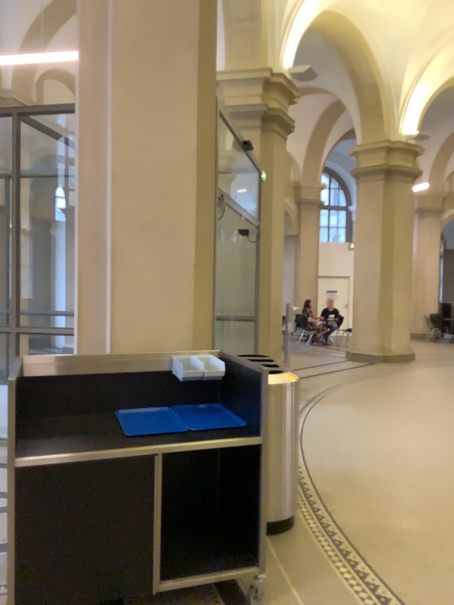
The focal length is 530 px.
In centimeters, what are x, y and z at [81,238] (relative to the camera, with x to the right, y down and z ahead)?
(-93, -41, 339)

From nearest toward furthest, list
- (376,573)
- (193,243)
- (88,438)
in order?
(88,438) → (376,573) → (193,243)

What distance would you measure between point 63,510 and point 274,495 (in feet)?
4.90

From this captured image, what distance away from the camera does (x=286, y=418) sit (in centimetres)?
336

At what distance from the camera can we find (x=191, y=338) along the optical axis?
351cm

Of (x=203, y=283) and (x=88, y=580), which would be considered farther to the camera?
(x=203, y=283)

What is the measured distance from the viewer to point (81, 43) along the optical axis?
3.31 metres

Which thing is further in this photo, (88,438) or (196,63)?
(196,63)

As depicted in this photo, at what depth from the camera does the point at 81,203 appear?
3389 mm

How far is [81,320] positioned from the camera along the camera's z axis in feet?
11.2

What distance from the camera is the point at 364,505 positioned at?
3.82 m

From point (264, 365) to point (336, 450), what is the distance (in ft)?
6.05

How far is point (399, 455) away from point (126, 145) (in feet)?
11.8

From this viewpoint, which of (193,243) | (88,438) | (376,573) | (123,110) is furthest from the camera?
(193,243)

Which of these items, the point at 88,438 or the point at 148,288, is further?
the point at 148,288

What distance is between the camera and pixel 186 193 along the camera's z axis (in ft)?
11.2

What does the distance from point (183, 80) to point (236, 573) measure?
291 cm

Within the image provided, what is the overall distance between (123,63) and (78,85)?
0.37m

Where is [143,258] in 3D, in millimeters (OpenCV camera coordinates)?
(-508, -271, 3231)

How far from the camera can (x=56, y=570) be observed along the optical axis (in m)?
2.34

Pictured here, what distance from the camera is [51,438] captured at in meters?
2.68

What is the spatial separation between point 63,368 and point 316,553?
1845 mm

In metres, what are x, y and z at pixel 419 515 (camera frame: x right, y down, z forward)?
(1.34, 1.48, 3.67)
